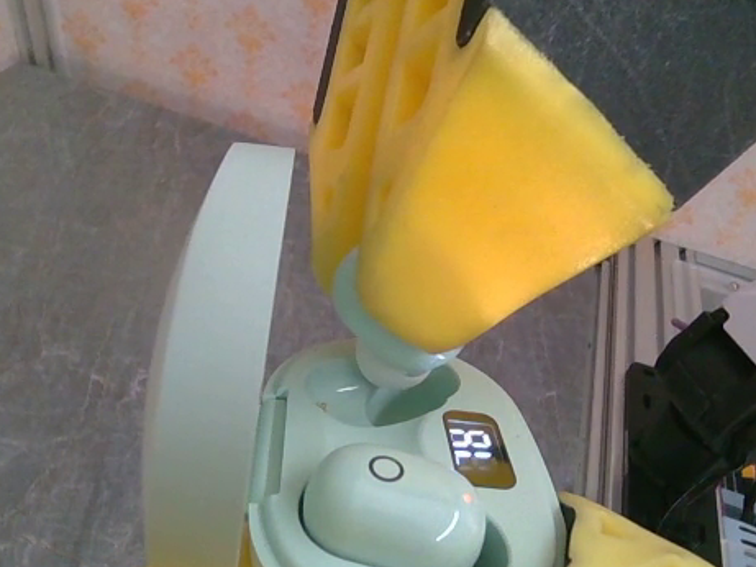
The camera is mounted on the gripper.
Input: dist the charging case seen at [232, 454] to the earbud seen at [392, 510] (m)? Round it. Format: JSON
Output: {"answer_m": 0.02}
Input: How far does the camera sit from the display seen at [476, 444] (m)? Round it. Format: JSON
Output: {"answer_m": 0.09}
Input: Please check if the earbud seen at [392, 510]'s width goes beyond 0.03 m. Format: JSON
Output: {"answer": false}
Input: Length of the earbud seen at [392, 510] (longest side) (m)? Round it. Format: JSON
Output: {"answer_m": 0.02}
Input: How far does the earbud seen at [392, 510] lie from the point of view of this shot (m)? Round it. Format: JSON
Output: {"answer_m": 0.07}
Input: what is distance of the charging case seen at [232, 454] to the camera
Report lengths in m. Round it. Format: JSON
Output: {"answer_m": 0.06}
